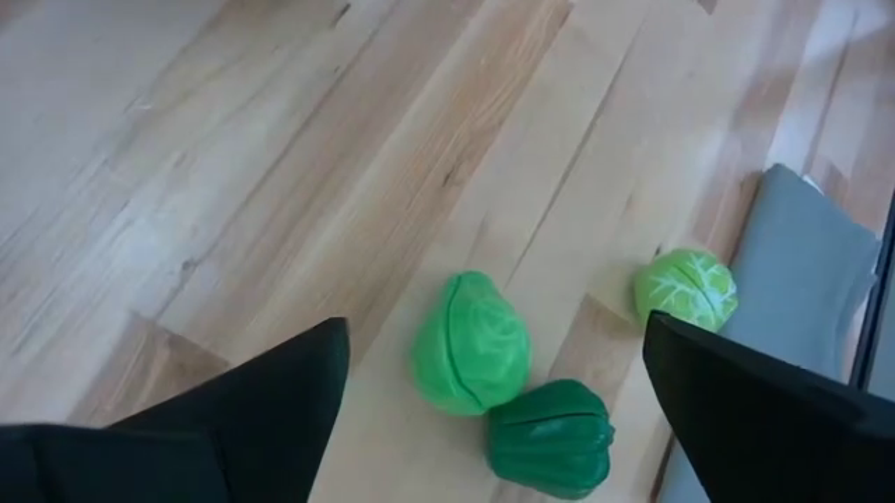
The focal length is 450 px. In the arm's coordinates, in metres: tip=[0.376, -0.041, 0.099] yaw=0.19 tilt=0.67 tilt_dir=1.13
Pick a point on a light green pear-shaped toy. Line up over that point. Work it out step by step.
Light green pear-shaped toy: pixel (470, 355)
Where the gripper would land: (378, 337)
Gap right in the image ~ 0.024 m
Gap up in the image ~ -0.008 m
Image right, in the arm's axes = (cos(yaw), sin(yaw)) = (cos(0.19), sin(0.19)) = (0.982, 0.189)
Image up, in the arm's axes = (-sin(yaw), cos(yaw)) = (-0.189, 0.982)
Move = gap right * image right + gap up * image up = 0.024 * (0.982, 0.189) + (-0.008) * (-0.189, 0.982) = (0.025, -0.003) m
Target = tip + move = (0.376, -0.041) + (0.025, -0.003) = (0.401, -0.044) m
Distance to move = sqrt(0.025**2 + (-0.003)**2) = 0.025 m
Lined up before moving (within 0.02 m)? 0.025 >= 0.02, so no
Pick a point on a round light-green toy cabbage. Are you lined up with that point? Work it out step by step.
Round light-green toy cabbage: pixel (685, 287)
Where the gripper would land: (378, 337)
Gap right in the image ~ 0.144 m
Gap up in the image ~ 0.024 m
Image right, in the arm's axes = (cos(yaw), sin(yaw)) = (cos(0.19), sin(0.19)) = (0.982, 0.189)
Image up, in the arm's axes = (-sin(yaw), cos(yaw)) = (-0.189, 0.982)
Move = gap right * image right + gap up * image up = 0.144 * (0.982, 0.189) + 0.024 * (-0.189, 0.982) = (0.137, 0.051) m
Target = tip + move = (0.376, -0.041) + (0.137, 0.051) = (0.513, 0.010) m
Distance to move = sqrt(0.137**2 + 0.051**2) = 0.146 m
Lined up (within 0.02 m)? 0.146 >= 0.02, so no
